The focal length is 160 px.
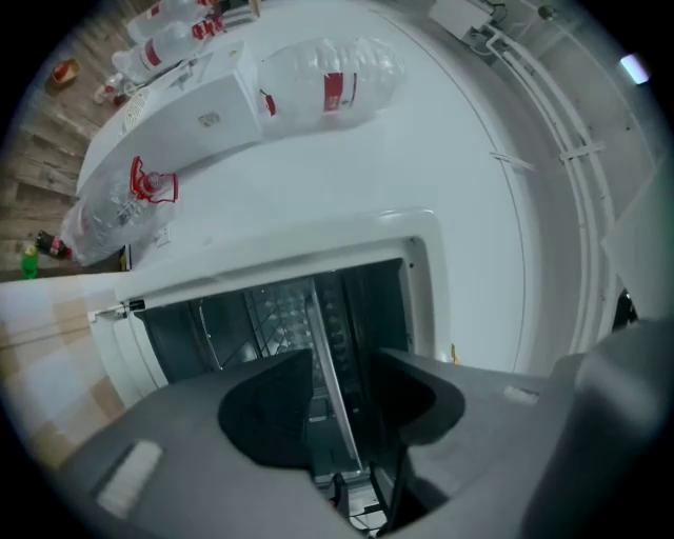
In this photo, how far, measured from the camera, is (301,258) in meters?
0.077

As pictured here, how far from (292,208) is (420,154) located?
57.0 cm

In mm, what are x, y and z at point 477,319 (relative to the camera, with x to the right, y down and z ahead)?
(659, 230, 584)

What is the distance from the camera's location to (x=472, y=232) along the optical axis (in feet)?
1.849

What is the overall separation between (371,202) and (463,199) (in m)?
0.454

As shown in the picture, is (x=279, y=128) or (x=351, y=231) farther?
(x=279, y=128)

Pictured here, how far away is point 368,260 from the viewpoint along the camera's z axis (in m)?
0.084

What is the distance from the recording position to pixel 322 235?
0.075m

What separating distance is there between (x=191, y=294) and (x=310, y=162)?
0.560 metres

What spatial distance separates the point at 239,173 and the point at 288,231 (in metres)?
0.591

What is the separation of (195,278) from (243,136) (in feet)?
2.072

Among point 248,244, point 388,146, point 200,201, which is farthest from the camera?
point 388,146

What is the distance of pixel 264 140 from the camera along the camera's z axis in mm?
454

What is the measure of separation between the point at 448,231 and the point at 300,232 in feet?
2.210

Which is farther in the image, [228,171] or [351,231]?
[228,171]

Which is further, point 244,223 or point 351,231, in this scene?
point 244,223

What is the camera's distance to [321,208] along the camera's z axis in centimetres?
48.9

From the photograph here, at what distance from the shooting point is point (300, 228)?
0.242 feet

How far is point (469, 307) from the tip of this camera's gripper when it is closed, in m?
0.747

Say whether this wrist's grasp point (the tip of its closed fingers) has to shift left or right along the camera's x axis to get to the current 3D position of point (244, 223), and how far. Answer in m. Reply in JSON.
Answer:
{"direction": "left", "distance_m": 0.309}

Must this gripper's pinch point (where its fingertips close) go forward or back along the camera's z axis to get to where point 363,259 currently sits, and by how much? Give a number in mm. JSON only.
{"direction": "back", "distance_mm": 26}

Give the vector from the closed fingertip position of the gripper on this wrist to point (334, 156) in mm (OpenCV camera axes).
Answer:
(-19, -458, 377)

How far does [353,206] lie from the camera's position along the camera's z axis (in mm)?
500

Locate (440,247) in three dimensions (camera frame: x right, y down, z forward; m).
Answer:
(0.061, -0.014, 0.083)

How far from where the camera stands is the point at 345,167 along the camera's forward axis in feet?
1.618

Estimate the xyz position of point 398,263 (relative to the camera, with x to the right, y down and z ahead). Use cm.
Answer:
(3.7, -0.4, 9.3)

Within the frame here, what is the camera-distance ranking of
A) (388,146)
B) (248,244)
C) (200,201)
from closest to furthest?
1. (248,244)
2. (200,201)
3. (388,146)
